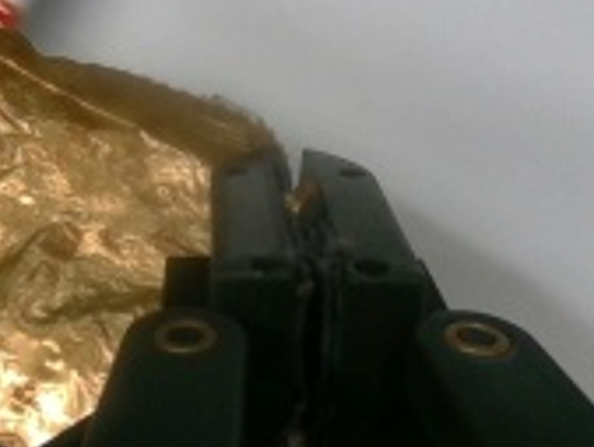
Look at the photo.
(1) Tell me which of point (261, 223) and point (581, 146) sits nearer to the lens.
Solution: Point (261, 223)
(2) How far is point (543, 212) from where the picture was taken?
Solution: 17.8 cm
(3) farther from camera: point (181, 357) or point (293, 131)?
Solution: Point (293, 131)
(4) Point (240, 290) vs point (29, 297), which is nearer the lens?
Solution: Point (240, 290)
(5) Distance between point (29, 297) and point (181, 357) please
Solution: 6.8 cm
